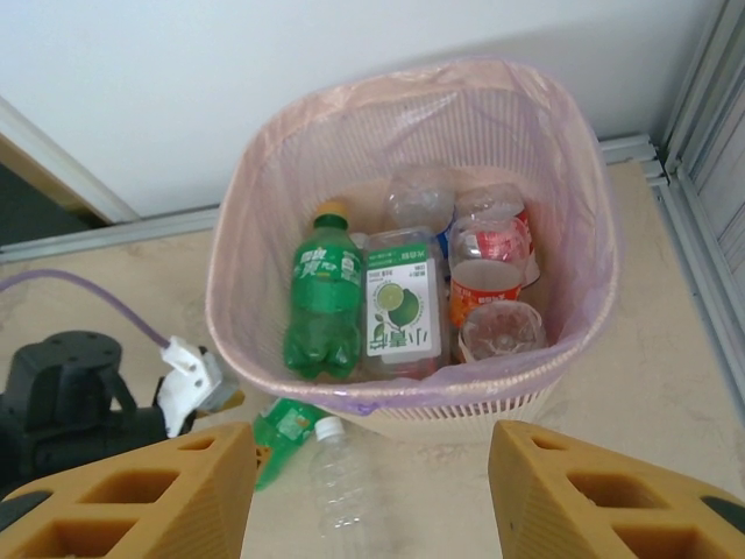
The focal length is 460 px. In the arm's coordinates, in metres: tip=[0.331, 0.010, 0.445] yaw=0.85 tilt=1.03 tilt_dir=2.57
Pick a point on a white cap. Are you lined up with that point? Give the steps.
White cap: at (330, 425)
Where the gripper would land if lowered straight down: (478, 528)
Gap right in the picture ~ -0.146 m
Gap up in the picture ~ 0.098 m
Picture right, in the arm's axes = (cos(yaw), sin(yaw)) = (cos(0.85), sin(0.85)) = (0.660, 0.751)
Picture up, in the arm's axes = (-sin(yaw), cos(yaw)) = (-0.751, 0.660)
Move = gap right * picture right + gap up * picture up = -0.146 * (0.660, 0.751) + 0.098 * (-0.751, 0.660) = (-0.170, -0.045) m
Goal = tip + move = (0.331, 0.010) + (-0.170, -0.045) = (0.161, -0.035) m
Length of the move = sqrt((-0.170)**2 + (-0.045)**2) = 0.176 m
Lined up (within 0.02 m)? 0.176 >= 0.02, so no
